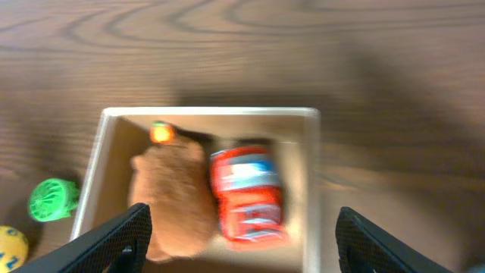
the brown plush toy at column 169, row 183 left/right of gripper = Left
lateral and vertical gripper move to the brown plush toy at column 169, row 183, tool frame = 6 cm to the left, 5 cm down
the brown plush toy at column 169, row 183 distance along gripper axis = 10 cm
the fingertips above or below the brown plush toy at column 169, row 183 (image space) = Below
